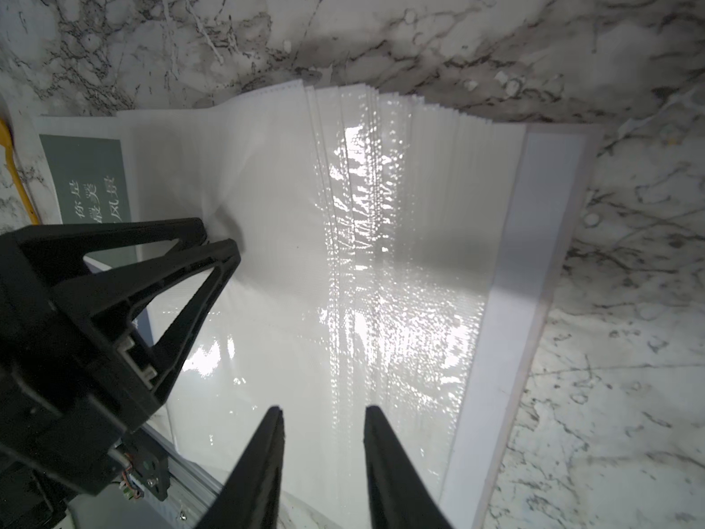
depth to the spot at pixel 358,116: 0.134m.
sensor-to-spot at pixel 609,368 distance: 0.124m.
the spot at pixel 512,408 depth estimate: 0.142m.
the spot at pixel 512,408 ↔ the spot at pixel 665,397 distance: 0.049m.
estimated depth of the spot at pixel 136,298: 0.115m.
